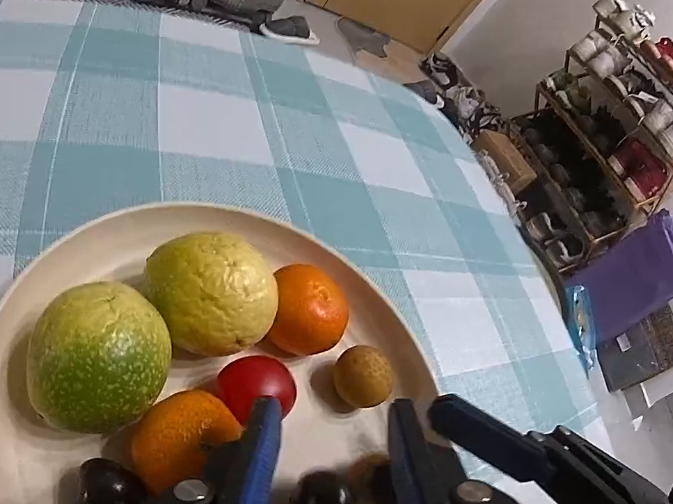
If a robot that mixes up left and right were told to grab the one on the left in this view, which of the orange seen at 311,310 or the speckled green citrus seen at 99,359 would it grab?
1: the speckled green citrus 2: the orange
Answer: 2
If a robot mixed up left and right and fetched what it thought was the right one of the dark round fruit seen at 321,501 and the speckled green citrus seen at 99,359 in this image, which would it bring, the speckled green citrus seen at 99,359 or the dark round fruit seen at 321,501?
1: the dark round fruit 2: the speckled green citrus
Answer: 2
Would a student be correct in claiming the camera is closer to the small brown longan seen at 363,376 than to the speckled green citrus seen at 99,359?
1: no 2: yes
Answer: 1
